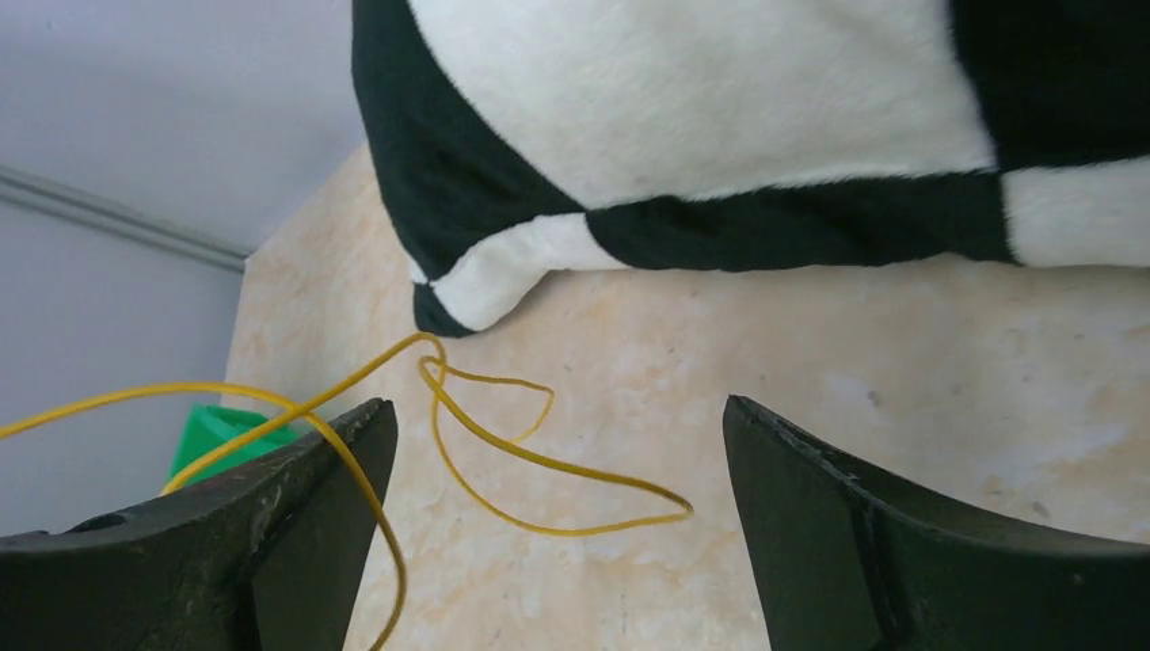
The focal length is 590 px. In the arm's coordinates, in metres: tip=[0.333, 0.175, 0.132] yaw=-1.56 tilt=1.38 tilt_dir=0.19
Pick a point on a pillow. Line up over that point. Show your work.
Pillow: pixel (609, 134)
Spot straight below the gripper: (774, 477)
Offset right in the image ≈ 0.013 m (measured parallel to the ground, though from here the point appears left of the landing spot)
Offset up in the image ≈ 0.090 m
Image right, in the arm's axes = (cos(yaw), sin(yaw)) = (cos(-1.56), sin(-1.56)) = (0.011, -1.000)
Image up, in the arm's axes = (-sin(yaw), cos(yaw)) = (1.000, 0.011)
Move = offset right × image right + offset up × image up = 0.013 × (0.011, -1.000) + 0.090 × (1.000, 0.011) = (0.090, -0.012) m
Target = tip + move = (0.333, 0.175) + (0.090, -0.012) = (0.423, 0.163) m
Length of the move = √(0.090² + (-0.012)²) = 0.091 m
Lined up to begin with (within 0.02 m)? 0.091 ≥ 0.02, so no
